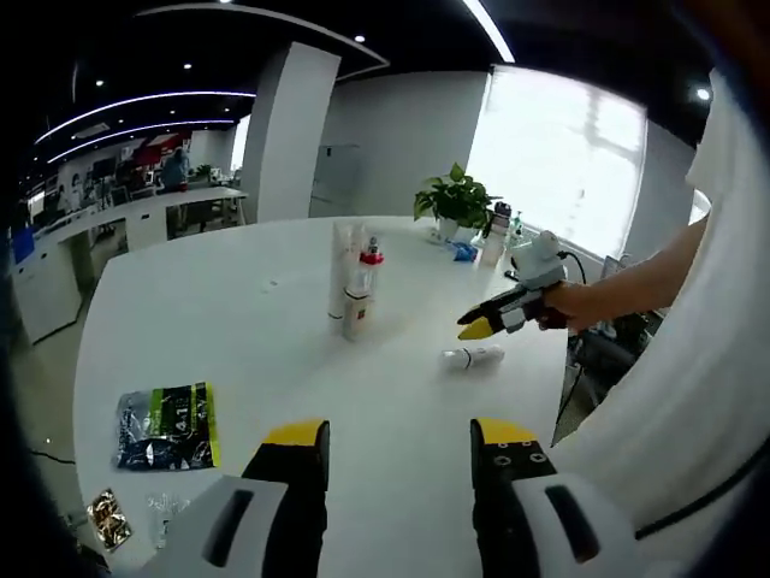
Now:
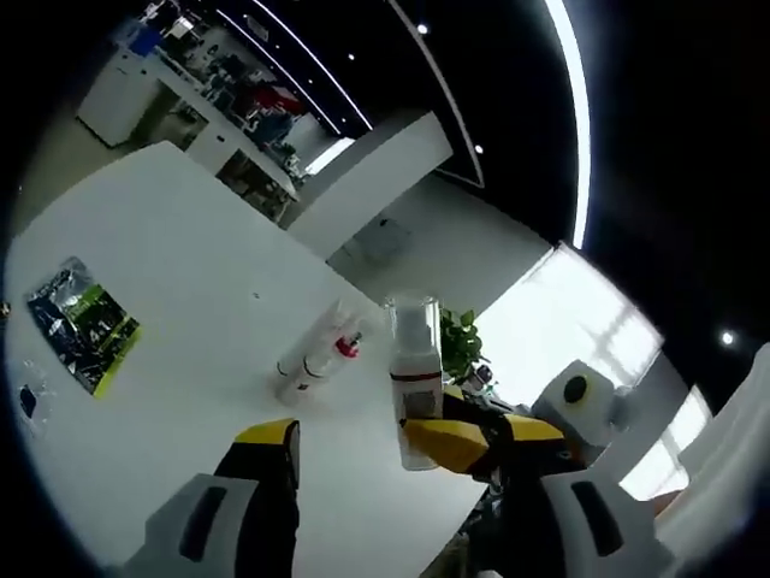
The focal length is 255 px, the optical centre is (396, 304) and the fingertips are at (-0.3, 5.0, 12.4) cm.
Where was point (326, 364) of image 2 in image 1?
[365, 281]
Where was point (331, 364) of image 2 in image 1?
[368, 278]
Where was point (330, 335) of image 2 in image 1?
[349, 257]
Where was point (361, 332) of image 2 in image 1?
[374, 236]
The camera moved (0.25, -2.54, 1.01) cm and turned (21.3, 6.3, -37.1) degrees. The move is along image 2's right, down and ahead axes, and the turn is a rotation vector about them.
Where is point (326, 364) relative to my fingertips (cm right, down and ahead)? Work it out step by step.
Match in image 1: (365, 281)
Lens distortion: too large to triangulate
Depth ≈ 33.9 cm
Right of the camera ≈ -9.7 cm
Down from the camera ≈ 8.2 cm
From the fingertips = (right, down, depth) − fingertips = (-9.7, 8.2, 33.9) − (-0.3, 5.0, 12.4) = (-9.4, 3.2, 21.5) cm
Would closing now pinch that exact spot? no
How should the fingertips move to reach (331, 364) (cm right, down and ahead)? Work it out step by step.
Match in image 1: (368, 278)
Lens distortion: too large to triangulate
Depth ≈ 34.8 cm
Right of the camera ≈ -9.2 cm
Down from the camera ≈ 8.4 cm
From the fingertips = (right, down, depth) − fingertips = (-9.2, 8.4, 34.8) − (-0.3, 5.0, 12.4) = (-8.9, 3.4, 22.4) cm
Would closing now pinch that exact spot? no
